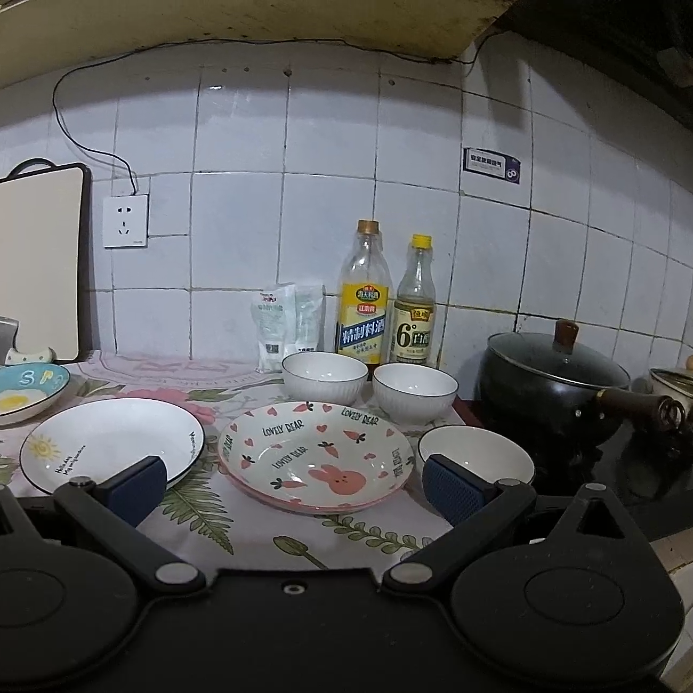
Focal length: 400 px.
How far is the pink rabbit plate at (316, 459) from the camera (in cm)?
39.8
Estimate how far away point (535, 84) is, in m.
0.50
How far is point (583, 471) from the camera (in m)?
0.45
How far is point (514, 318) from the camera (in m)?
0.68
